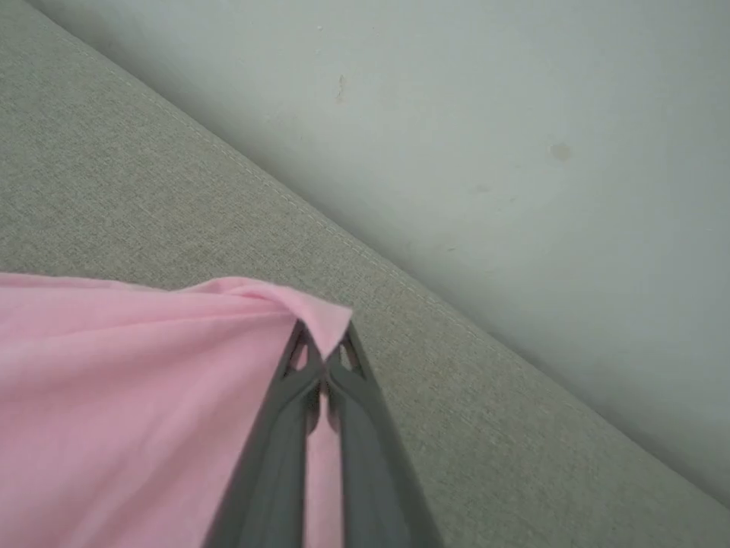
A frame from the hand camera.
Q: how much further back is the point at x=396, y=251 compared to the point at x=709, y=342
Answer in mm.
A: 92 millimetres
Q: What is the depth value of the point at x=581, y=146? Answer in mm.
A: 179 millimetres
Q: Depth estimate for the point at x=360, y=185, please. Answer in mm.
A: 278 millimetres
Q: Say how far the point at x=581, y=146 is from the point at x=709, y=342. Answer in mm.
A: 139 millimetres
